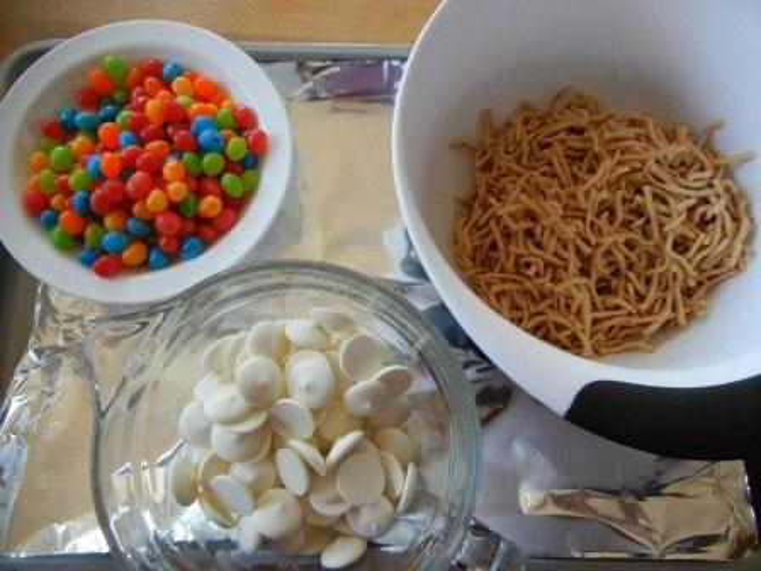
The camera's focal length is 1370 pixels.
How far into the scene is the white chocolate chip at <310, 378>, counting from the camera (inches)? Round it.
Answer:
approx. 25 inches
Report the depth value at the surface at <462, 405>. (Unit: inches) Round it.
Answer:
approx. 26 inches
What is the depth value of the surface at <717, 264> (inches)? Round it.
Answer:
approx. 28 inches
